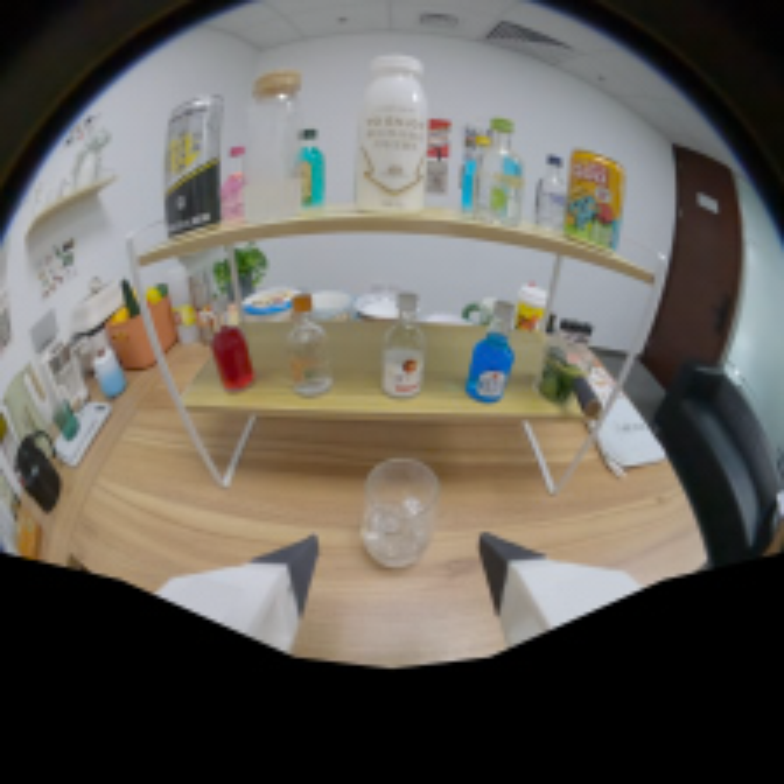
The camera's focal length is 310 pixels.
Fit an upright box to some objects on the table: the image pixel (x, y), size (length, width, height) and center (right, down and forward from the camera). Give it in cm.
- clear drinking glass: [400, 498]; [6.9, 6.8, 13.2]; [0.6, 13.3, 28.5] cm

